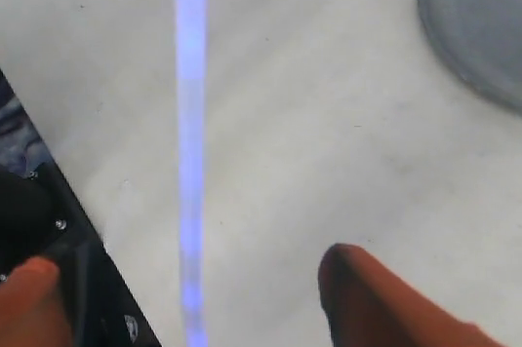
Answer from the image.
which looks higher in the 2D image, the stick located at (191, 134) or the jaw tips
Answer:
the stick located at (191, 134)
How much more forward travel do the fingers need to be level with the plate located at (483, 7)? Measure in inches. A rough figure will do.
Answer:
11 in
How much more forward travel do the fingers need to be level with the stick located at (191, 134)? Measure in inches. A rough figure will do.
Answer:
13 in
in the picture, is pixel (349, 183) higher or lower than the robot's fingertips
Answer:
higher
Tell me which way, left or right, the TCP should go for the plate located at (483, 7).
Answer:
right
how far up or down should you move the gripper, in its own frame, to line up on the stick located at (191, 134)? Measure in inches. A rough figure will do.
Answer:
3 in down
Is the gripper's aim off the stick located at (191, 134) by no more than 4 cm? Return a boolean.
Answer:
false
